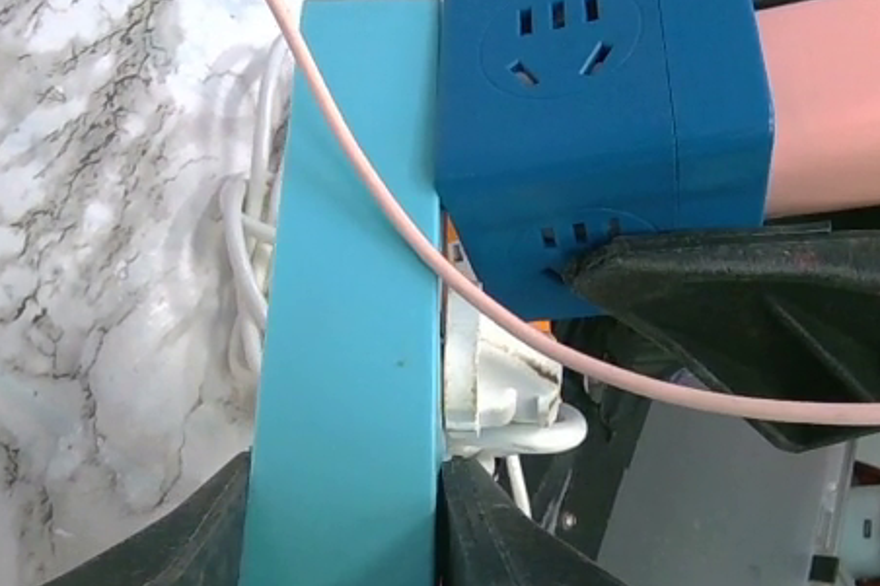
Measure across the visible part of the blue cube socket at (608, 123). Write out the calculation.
Actual span ≈ 5.8 cm
Endpoints: (435, 163), (768, 87)
Span in the image = √((768 - 435)² + (163 - 87)²) = 342 px
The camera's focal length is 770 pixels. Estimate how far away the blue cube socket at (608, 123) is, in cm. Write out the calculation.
Depth = focal length × actual span / span in the image = 770 × 5.8 / 342 = 13.1 cm
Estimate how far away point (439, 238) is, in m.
0.140
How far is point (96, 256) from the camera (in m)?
0.293
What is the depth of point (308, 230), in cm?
14.2
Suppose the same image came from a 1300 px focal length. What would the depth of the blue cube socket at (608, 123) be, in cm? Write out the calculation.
Depth = focal length × actual span / span in the image = 1300 × 5.8 / 342 = 22.0 cm
